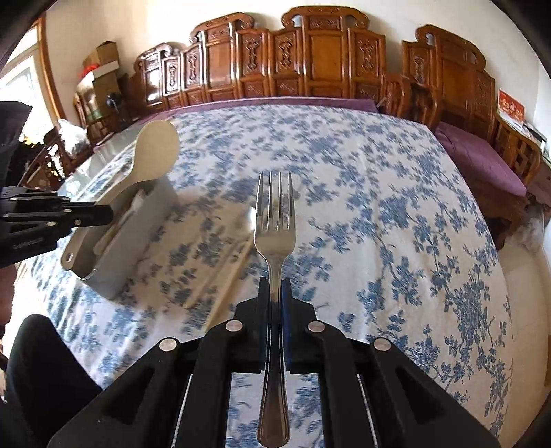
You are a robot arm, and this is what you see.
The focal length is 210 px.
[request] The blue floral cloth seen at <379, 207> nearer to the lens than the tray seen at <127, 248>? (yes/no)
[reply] No.
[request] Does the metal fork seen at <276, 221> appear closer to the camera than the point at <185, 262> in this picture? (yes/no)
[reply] Yes.
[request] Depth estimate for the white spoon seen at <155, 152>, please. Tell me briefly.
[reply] Estimated at 16.1 centimetres.
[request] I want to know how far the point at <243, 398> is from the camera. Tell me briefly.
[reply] Estimated at 14.2 centimetres.
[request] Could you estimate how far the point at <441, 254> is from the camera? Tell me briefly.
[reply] 21.0 centimetres from the camera.
